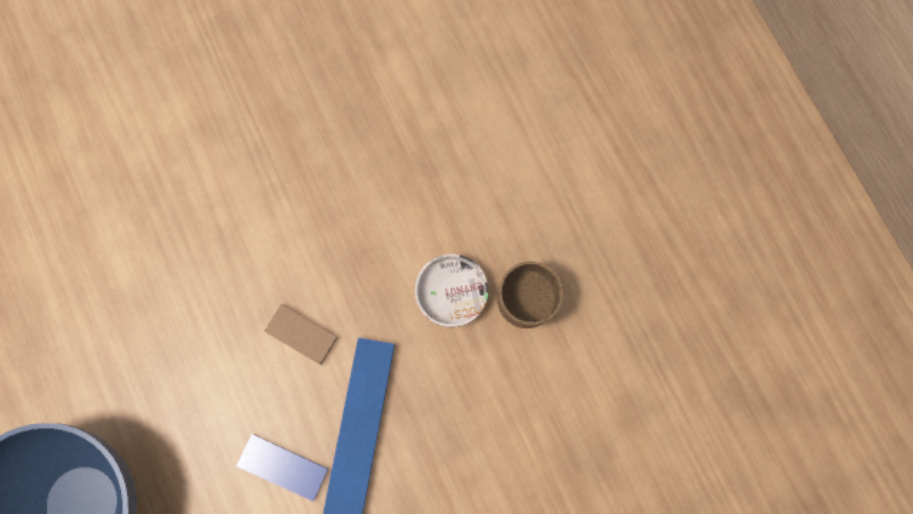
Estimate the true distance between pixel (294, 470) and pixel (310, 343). Roughly 11.0 centimetres.
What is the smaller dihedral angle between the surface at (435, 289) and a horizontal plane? Roughly 0 degrees.
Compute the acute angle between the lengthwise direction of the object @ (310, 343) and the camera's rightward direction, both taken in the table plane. Roughly 30 degrees.
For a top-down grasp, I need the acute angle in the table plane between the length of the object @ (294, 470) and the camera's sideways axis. Roughly 24 degrees.
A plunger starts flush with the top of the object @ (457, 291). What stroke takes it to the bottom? Roughly 1.4 centimetres.
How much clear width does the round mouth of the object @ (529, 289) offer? Roughly 5.0 centimetres.
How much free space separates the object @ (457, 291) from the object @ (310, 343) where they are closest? Roughly 7.7 centimetres.
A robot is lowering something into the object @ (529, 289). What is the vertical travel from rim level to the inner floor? Roughly 3.3 centimetres.
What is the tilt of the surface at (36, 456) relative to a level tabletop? Roughly 57 degrees.
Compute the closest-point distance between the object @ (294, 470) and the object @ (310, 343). Roughly 7.8 centimetres.
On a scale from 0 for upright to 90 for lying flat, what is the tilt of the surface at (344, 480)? Roughly 90 degrees.
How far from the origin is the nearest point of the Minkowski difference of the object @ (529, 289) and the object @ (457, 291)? Roughly 0.9 centimetres.
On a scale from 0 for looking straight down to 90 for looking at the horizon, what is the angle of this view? Roughly 11 degrees.
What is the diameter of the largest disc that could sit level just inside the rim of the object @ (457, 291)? Roughly 6.1 centimetres.
